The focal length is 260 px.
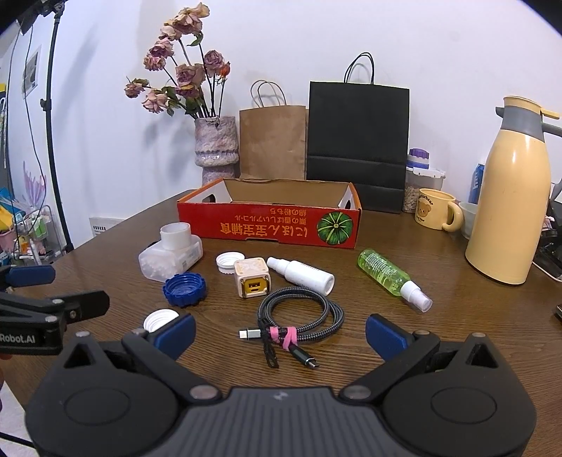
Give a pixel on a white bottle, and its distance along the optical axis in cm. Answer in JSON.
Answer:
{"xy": [302, 274], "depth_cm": 32.1}

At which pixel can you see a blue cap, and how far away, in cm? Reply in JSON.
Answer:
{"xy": [184, 290], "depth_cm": 30.7}

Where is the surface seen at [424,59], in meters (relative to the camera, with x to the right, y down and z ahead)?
(0.403, -0.553, 0.503)

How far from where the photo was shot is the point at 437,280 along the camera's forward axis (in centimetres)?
34.8

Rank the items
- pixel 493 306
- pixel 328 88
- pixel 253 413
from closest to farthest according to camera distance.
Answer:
pixel 253 413 < pixel 493 306 < pixel 328 88

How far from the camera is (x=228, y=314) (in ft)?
0.941

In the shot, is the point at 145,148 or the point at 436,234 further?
the point at 145,148

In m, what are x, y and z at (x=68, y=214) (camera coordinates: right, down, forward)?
(-1.337, -0.245, 1.210)

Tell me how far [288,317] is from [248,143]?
1.977 ft

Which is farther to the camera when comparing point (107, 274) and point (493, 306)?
point (107, 274)

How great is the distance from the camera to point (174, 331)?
104 mm

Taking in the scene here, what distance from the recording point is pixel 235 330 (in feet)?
0.864

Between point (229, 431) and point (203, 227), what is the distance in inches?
17.83

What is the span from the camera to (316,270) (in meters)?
0.319

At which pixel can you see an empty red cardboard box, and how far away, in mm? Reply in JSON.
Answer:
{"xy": [268, 225], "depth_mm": 441}

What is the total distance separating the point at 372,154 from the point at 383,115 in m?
0.105

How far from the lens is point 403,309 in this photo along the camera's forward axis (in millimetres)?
291

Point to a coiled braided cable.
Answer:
[298,316]

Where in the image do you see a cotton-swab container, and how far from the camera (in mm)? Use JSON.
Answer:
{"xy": [168, 258], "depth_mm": 331}

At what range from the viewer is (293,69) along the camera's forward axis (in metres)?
0.628

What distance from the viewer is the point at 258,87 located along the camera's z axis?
2.226 feet

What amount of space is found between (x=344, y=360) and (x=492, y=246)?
1.066 ft

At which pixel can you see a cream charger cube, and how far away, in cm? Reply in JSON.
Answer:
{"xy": [252, 281], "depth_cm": 30.8}
